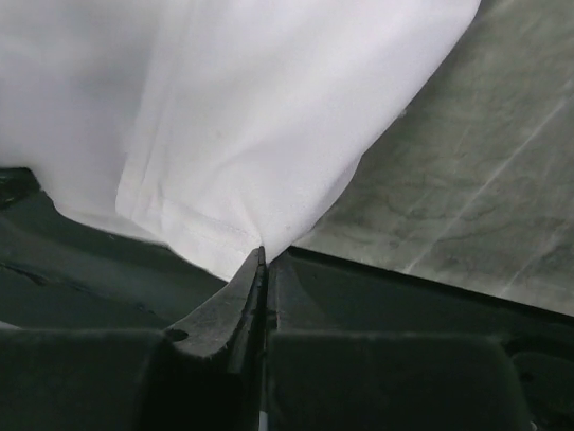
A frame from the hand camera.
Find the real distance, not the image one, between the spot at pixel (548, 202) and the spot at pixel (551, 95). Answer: Close to 41 millimetres.
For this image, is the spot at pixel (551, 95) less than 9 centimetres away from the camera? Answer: no
